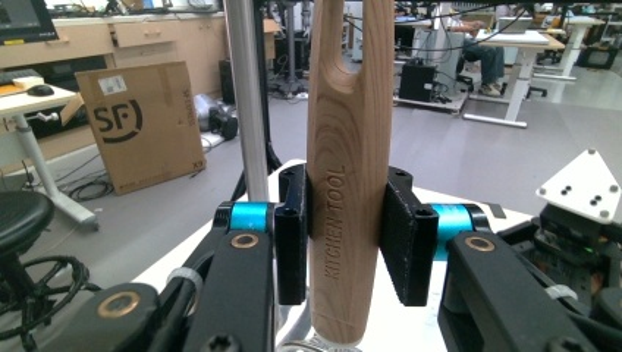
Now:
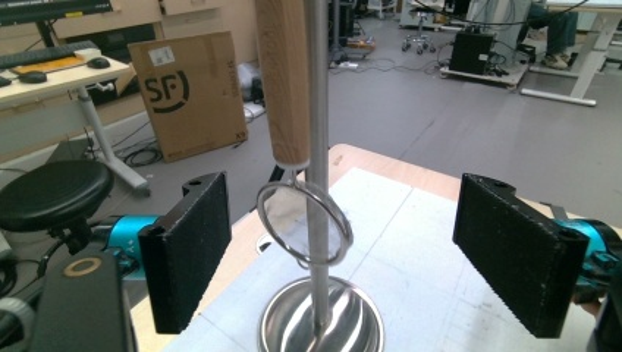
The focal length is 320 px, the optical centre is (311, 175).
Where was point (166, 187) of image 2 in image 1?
[117, 220]
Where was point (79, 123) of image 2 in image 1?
[17, 156]
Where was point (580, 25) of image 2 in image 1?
[506, 59]
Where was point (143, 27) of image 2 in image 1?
[93, 58]
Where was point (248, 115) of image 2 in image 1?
[206, 144]
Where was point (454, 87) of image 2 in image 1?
[404, 113]
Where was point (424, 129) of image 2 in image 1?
hidden
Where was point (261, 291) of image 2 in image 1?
hidden
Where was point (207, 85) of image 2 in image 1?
[162, 114]
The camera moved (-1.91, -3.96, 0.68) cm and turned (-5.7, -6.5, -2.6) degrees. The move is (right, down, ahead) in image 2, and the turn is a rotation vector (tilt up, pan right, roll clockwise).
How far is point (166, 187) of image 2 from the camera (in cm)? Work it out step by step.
Same point in image 1: (117, 220)
Lens distortion: small
Corrected for the turn = (117, 220) rotated by (5.7, 6.5, 2.6) degrees = (164, 179)
Disparity in y = 179 - 187 = -8 px, too small to triangulate
Depth by eye ~ 167.3 cm
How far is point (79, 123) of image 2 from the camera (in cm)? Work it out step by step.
Same point in image 1: (17, 156)
Lens distortion: small
Corrected for the turn = (17, 156) rotated by (5.7, 6.5, 2.6) degrees = (77, 115)
Disparity in y = 115 - 123 = -8 px, too small to triangulate
Depth by eye ~ 157.7 cm
